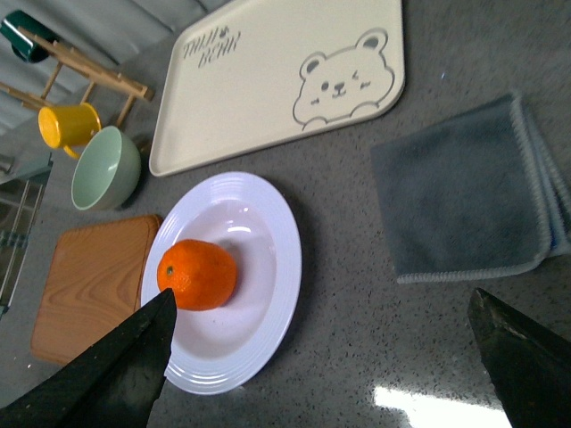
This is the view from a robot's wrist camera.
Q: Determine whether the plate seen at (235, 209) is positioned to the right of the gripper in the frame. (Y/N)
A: N
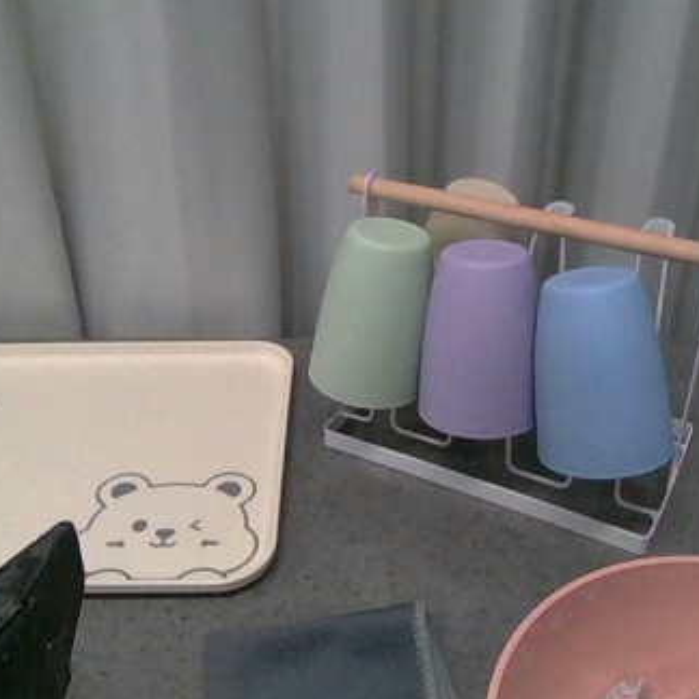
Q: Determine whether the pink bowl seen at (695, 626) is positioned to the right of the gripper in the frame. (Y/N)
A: Y
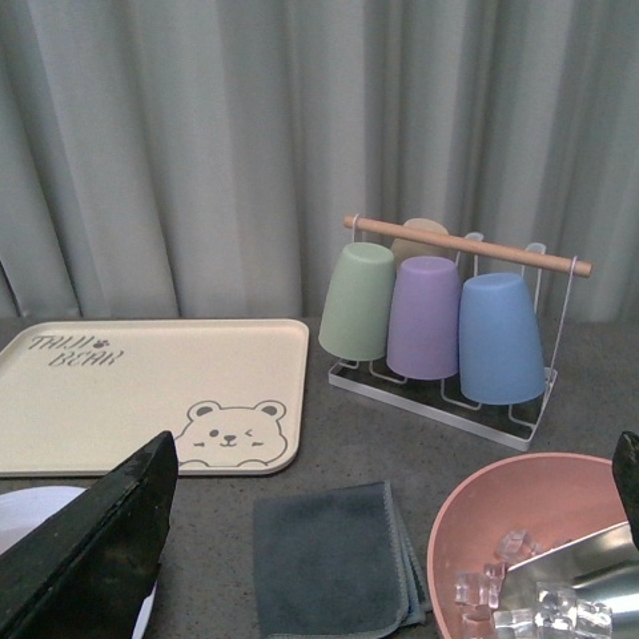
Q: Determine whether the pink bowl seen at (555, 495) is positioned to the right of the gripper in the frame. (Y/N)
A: Y
